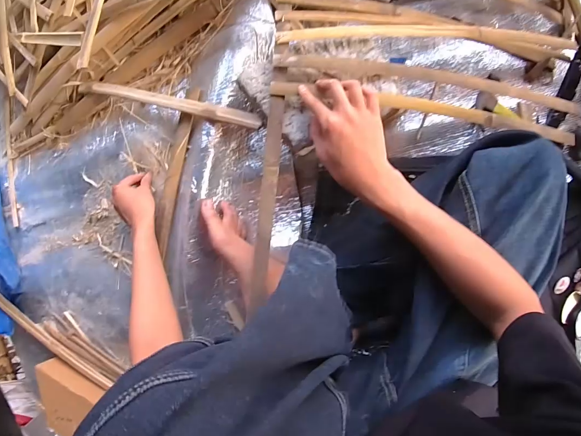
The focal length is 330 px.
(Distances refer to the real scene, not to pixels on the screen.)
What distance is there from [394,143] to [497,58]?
0.818 feet

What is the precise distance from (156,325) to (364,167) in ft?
1.099

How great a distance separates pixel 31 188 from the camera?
2.331ft

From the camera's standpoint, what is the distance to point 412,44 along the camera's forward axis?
0.478 metres

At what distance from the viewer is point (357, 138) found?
1.224 feet

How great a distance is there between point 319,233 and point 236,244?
0.132 m

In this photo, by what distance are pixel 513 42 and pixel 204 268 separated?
643 millimetres

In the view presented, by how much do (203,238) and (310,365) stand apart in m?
0.367

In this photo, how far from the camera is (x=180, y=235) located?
0.558m

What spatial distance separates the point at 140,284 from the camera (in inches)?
17.03

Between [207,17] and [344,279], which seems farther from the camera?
[207,17]

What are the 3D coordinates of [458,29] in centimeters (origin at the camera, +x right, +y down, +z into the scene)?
(26.0, -26.1, 38.7)

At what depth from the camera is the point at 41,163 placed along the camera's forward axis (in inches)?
27.23

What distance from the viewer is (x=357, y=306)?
1.650 feet

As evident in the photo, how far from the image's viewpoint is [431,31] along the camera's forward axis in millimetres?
401

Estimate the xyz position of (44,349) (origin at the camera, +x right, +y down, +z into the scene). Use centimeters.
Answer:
(-72.3, 44.0, 75.7)

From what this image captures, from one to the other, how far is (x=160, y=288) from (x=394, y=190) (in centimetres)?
34.1

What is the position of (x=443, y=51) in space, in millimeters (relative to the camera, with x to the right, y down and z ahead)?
(267, -264, 464)

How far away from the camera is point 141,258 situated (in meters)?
0.459

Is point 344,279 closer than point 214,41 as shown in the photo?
Yes
